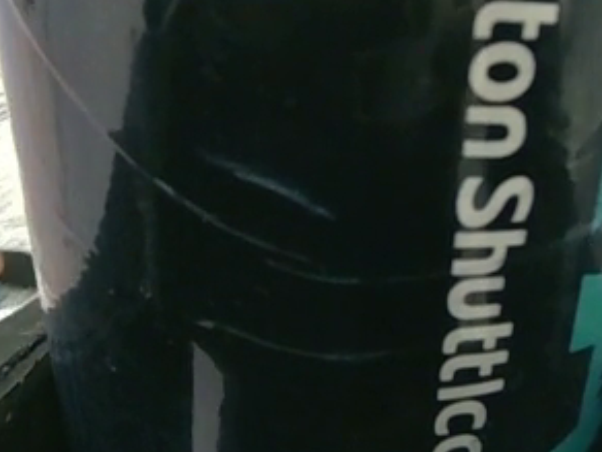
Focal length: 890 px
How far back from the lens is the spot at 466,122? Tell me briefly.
The camera is separated from the spot at 466,122 by 6.5 centimeters.
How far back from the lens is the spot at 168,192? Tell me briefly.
The camera is separated from the spot at 168,192 by 7.2 centimeters.
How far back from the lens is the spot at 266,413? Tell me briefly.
The camera is separated from the spot at 266,413 by 8.0 centimeters.
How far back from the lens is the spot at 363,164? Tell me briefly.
The camera is separated from the spot at 363,164 by 6.6 centimeters.
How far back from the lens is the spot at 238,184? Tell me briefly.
The camera is separated from the spot at 238,184 by 6.9 centimeters.
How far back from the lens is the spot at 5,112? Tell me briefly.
The camera is separated from the spot at 5,112 by 55.7 centimeters.
